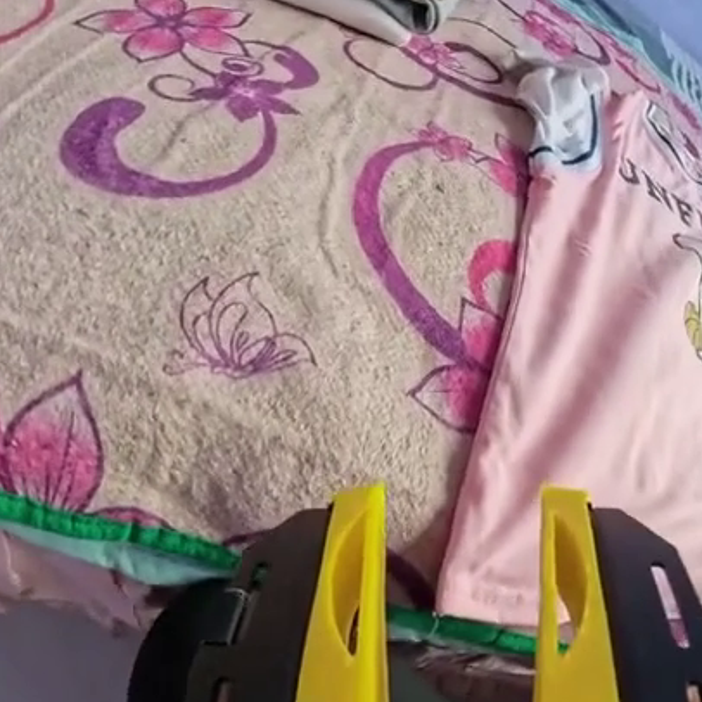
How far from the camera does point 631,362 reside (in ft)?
1.25

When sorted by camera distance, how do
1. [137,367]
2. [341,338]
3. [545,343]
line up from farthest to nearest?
[545,343] > [341,338] > [137,367]

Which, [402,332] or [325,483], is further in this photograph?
[402,332]

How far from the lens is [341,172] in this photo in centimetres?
36.5

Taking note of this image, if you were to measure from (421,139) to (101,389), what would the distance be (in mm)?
336

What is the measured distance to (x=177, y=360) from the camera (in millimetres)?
252

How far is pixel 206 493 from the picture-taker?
0.25m

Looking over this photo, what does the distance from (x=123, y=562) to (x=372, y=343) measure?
0.20 meters

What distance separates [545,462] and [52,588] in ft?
1.18

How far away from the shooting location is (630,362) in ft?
1.25

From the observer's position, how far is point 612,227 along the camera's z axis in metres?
0.49

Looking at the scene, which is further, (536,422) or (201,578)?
(536,422)

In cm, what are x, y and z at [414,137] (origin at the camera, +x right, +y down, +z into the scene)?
(4.8, -19.4, 42.9)

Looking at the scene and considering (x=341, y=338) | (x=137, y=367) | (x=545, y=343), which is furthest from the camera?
(x=545, y=343)

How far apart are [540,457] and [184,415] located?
0.22m

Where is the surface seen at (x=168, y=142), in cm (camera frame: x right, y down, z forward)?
(-12.6, -14.4, 31.9)

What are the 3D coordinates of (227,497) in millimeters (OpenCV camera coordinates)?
(-67, 73, 249)

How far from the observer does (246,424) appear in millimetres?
251

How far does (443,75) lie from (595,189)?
0.21 metres

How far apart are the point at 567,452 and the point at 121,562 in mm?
299

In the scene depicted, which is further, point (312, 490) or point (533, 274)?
point (533, 274)

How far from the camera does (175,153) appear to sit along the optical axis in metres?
0.32

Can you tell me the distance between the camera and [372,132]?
409 millimetres
